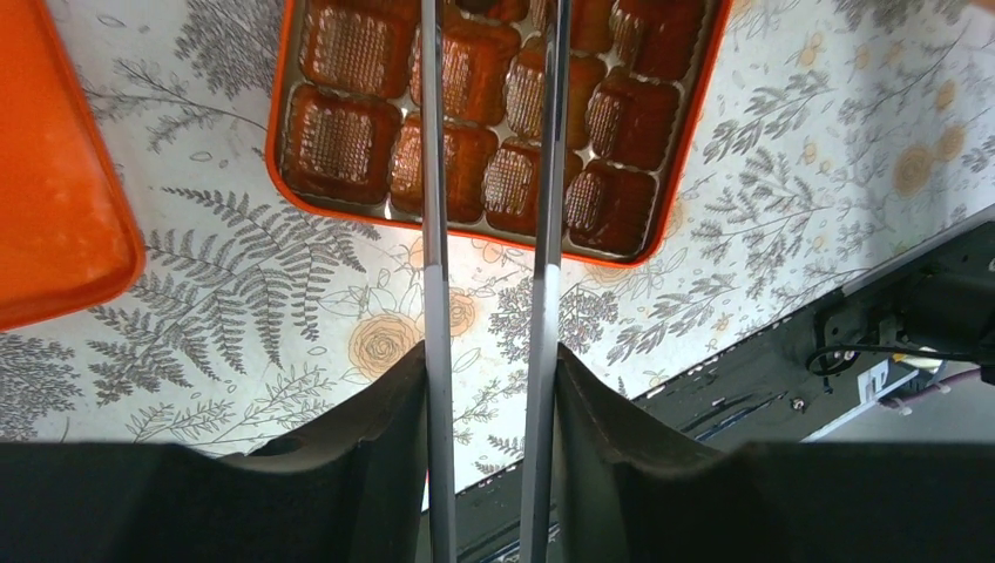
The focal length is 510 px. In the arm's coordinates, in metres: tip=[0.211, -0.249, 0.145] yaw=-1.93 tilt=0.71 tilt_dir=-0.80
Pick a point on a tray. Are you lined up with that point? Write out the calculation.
Tray: at (343, 141)
Spot straight below the gripper: (408, 263)
Gap right in the picture ≈ -0.033 m
Gap up in the picture ≈ 0.062 m
Picture right, in the arm's axes = (cos(yaw), sin(yaw)) = (cos(-1.93), sin(-1.93)) = (-0.352, -0.936)
Picture up, in the arm's axes = (-sin(yaw), cos(yaw)) = (0.936, -0.352)
Move = gap right · picture right + gap up · picture up = -0.033 · (-0.352, -0.936) + 0.062 · (0.936, -0.352) = (0.070, 0.009) m
New position = tip + move = (0.211, -0.249) + (0.070, 0.009) = (0.281, -0.240) m
Distance to move = √(0.070² + 0.009²) = 0.071 m
Lined up (within 0.02 m)? 0.071 ≥ 0.02, so no
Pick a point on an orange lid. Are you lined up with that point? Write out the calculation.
Orange lid: at (70, 241)
Spot straight below the gripper: (408, 263)
Gap right in the picture ≈ -0.148 m
Gap up in the picture ≈ 0.020 m
Picture right, in the arm's axes = (cos(yaw), sin(yaw)) = (cos(-1.93), sin(-1.93)) = (-0.352, -0.936)
Picture up, in the arm's axes = (-sin(yaw), cos(yaw)) = (0.936, -0.352)
Move = gap right · picture right + gap up · picture up = -0.148 · (-0.352, -0.936) + 0.020 · (0.936, -0.352) = (0.071, 0.131) m
New position = tip + move = (0.211, -0.249) + (0.071, 0.131) = (0.282, -0.118) m
Distance to move = √(0.071² + 0.131²) = 0.149 m
Lined up (within 0.02 m)? 0.149 ≥ 0.02, so no
